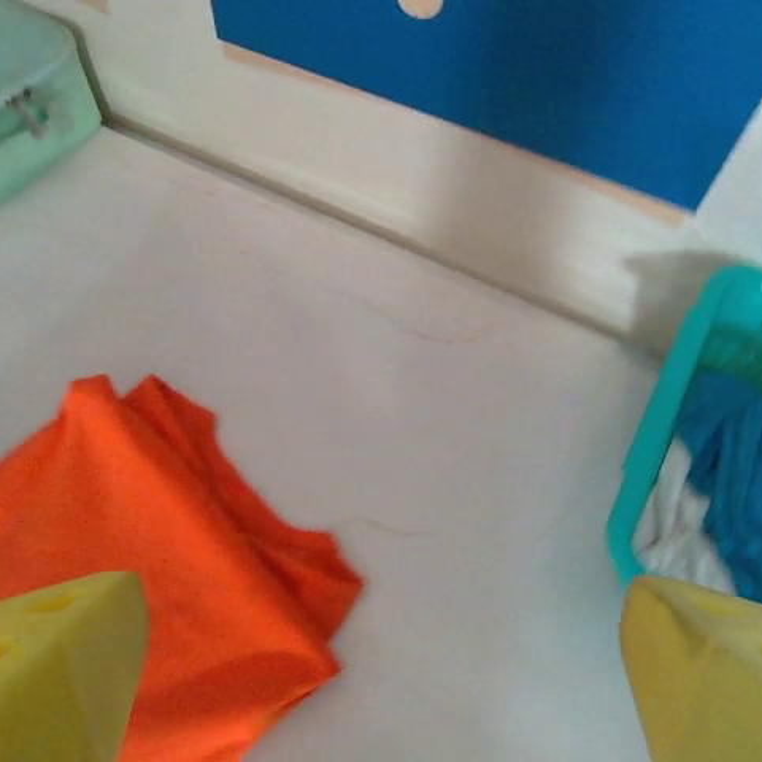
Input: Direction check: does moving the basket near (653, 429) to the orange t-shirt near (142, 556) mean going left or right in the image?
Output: left
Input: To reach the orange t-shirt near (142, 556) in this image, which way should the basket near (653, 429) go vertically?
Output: down
